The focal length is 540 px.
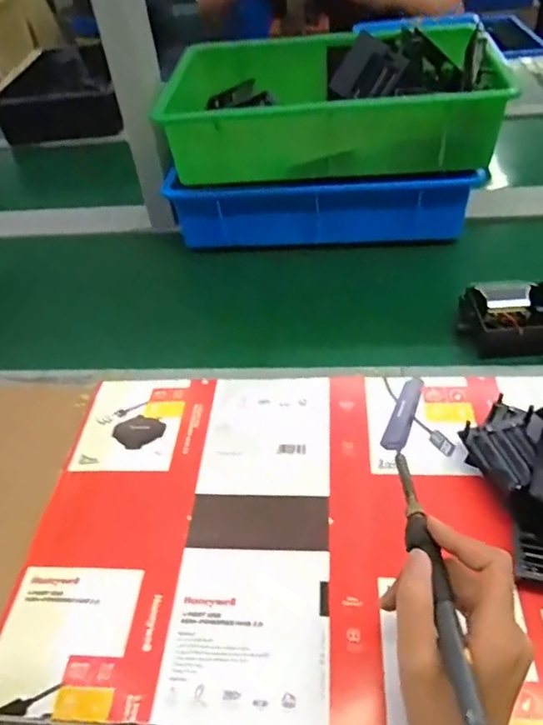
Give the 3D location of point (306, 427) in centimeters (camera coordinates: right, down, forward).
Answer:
(3.3, 6.3, 52.3)

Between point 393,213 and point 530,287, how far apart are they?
19.8 cm

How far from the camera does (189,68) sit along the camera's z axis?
78.6cm

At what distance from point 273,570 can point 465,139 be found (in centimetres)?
51.5

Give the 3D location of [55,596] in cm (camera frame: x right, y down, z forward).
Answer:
(-17.1, 18.5, 42.9)

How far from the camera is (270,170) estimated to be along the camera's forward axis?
67.7cm

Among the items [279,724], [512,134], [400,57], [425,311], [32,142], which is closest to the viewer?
[279,724]

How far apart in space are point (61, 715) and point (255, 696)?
133mm

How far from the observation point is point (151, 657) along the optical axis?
38.9 cm

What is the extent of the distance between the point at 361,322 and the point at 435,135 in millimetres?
230

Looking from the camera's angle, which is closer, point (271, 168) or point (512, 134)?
point (271, 168)

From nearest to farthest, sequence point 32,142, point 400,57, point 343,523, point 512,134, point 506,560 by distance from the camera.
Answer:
1. point 506,560
2. point 343,523
3. point 400,57
4. point 32,142
5. point 512,134

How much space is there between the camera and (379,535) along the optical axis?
0.444 m

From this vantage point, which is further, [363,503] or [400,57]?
[400,57]

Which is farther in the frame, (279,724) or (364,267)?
(364,267)

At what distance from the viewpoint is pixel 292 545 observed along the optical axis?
17.46 inches

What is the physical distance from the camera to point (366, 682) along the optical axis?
371mm

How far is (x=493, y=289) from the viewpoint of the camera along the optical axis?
612 millimetres

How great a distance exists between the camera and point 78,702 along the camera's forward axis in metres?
0.372

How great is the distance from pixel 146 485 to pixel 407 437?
9.65 inches

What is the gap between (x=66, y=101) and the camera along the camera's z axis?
1129 millimetres

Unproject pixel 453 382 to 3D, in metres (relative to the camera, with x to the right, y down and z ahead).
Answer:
(0.184, 0.020, 0.548)

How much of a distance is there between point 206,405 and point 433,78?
1.899 ft
